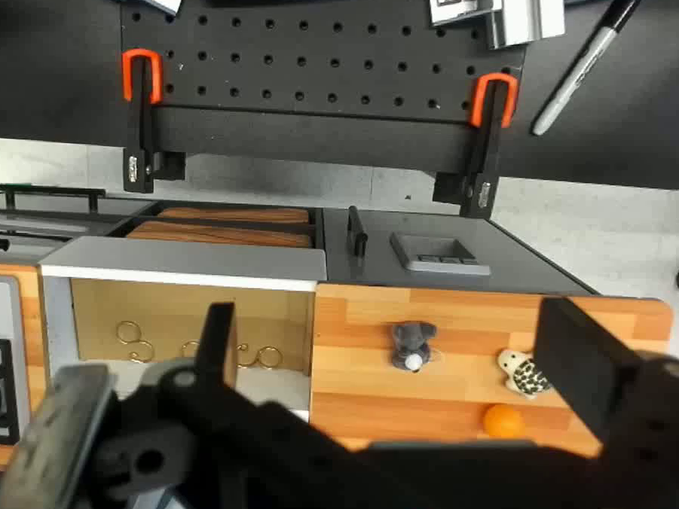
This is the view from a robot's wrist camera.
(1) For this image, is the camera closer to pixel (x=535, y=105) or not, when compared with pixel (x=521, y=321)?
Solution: Yes.
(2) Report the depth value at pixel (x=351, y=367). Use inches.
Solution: 26.1 inches.
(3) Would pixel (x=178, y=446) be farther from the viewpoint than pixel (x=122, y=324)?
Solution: No.
